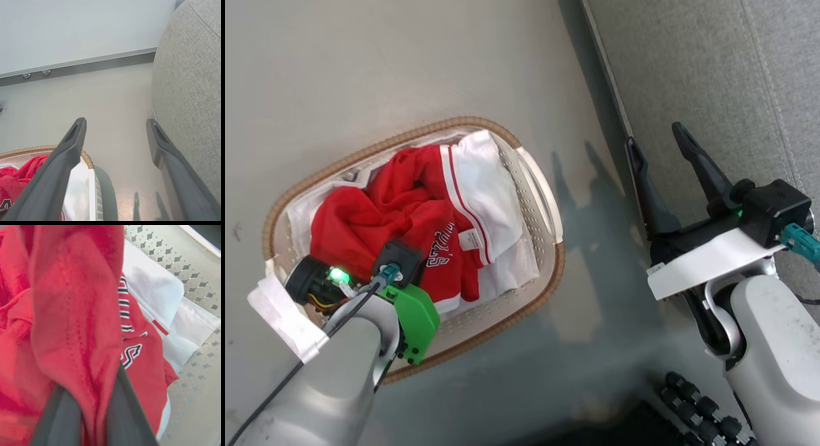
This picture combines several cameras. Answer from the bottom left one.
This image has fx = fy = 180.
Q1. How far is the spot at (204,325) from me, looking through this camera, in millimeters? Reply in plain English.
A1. The range from the camera to the spot at (204,325) is 209 mm.

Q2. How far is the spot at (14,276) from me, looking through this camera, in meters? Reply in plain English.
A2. The camera sees the spot at (14,276) at a depth of 0.104 m.

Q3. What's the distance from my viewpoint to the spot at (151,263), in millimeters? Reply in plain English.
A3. The spot at (151,263) appears at a camera distance of 169 mm.

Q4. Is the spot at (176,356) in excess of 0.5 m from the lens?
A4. No

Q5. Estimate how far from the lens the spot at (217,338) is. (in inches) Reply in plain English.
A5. The camera sees the spot at (217,338) at a depth of 7.8 in.

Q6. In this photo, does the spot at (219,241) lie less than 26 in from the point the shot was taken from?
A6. Yes

